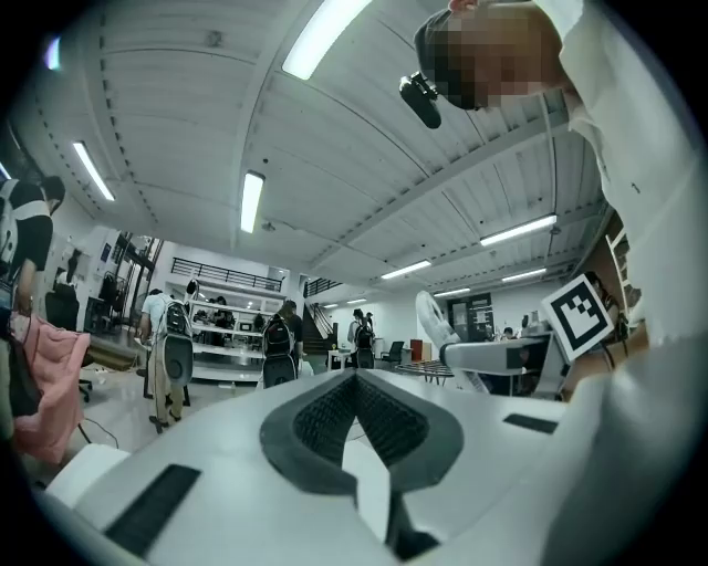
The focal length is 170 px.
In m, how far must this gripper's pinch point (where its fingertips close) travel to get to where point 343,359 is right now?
3.36

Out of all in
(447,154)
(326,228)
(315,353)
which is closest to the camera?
(447,154)

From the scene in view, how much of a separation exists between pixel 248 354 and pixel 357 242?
3.12 metres

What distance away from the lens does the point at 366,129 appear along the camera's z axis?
1.25 m

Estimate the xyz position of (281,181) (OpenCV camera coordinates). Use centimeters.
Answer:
(-92.0, -133.1, 184.9)

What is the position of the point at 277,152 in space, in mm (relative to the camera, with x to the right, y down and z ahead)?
(-828, -1454, 1440)

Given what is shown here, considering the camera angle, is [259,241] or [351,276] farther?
[351,276]

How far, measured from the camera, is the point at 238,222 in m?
2.44

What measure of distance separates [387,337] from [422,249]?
2.90 meters

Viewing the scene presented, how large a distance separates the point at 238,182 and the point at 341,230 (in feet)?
5.84

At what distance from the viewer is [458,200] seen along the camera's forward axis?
1997 mm

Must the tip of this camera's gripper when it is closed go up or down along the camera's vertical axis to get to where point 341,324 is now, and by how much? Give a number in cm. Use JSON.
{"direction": "down", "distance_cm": 125.6}

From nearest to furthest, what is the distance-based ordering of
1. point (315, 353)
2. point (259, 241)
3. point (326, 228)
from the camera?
point (326, 228) < point (259, 241) < point (315, 353)

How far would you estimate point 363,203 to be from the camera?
2262 mm

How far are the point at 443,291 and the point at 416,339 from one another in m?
1.71

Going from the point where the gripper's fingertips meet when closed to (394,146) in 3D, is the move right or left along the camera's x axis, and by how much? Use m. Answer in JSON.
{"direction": "right", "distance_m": 0.413}

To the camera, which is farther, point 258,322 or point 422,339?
point 422,339

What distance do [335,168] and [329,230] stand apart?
4.248 feet

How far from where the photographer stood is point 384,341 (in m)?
5.01

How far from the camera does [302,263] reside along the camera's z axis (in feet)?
13.76

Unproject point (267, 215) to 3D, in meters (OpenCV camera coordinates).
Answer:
(-1.424, -1.165, 2.469)

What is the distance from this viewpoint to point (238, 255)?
135.78 inches

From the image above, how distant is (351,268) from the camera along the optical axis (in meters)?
4.48

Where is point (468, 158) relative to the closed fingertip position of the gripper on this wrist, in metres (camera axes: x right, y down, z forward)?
(1.217, -1.404, 1.203)

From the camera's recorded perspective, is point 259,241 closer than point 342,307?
Yes

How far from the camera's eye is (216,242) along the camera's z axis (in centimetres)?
314.3

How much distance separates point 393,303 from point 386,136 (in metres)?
4.39
